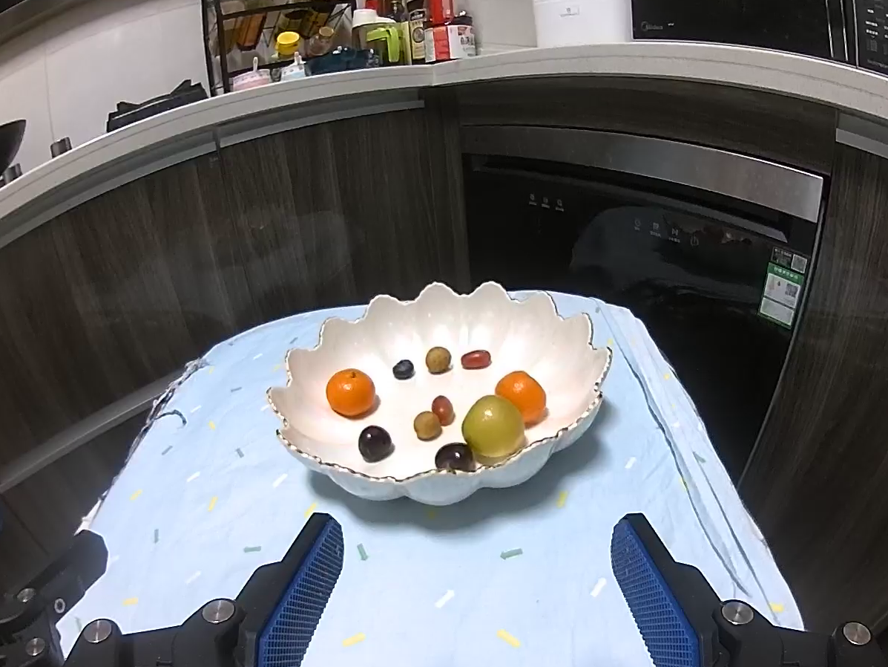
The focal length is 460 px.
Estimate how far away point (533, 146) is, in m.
0.598
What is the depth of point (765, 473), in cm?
51.8
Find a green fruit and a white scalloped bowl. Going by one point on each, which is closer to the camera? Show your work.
Green fruit: pixel (492, 426), depth ≈ 33.6 cm
White scalloped bowl: pixel (521, 333), depth ≈ 45.7 cm
Compare the depths: 33.6 < 45.7
Answer: green fruit
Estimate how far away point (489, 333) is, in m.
0.476
